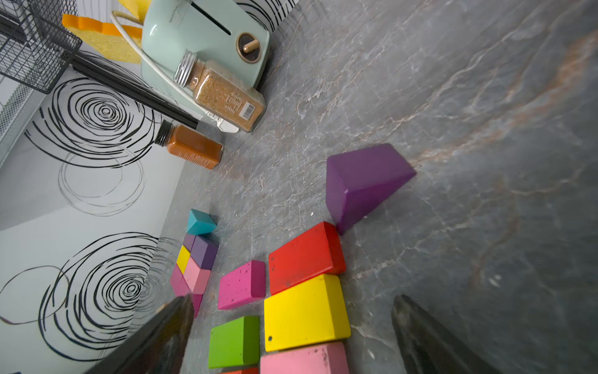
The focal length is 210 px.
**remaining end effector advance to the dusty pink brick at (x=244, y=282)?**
6.6 cm

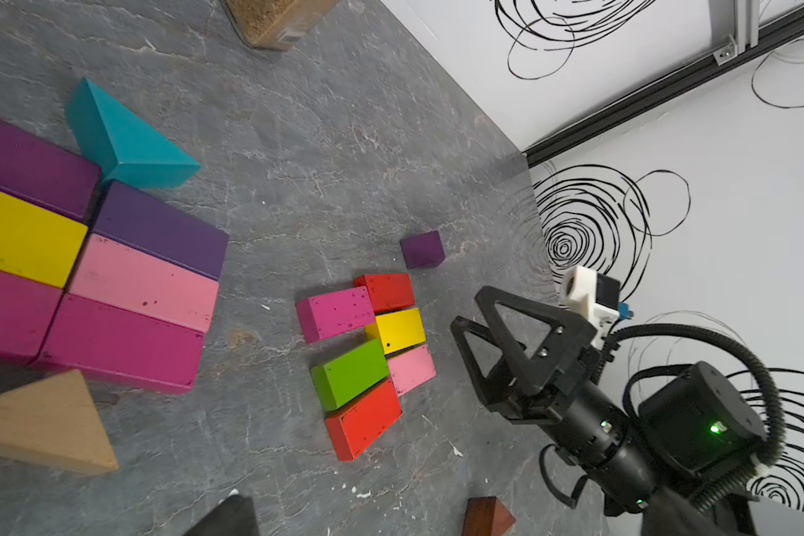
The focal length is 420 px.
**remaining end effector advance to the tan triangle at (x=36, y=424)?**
4.7 cm

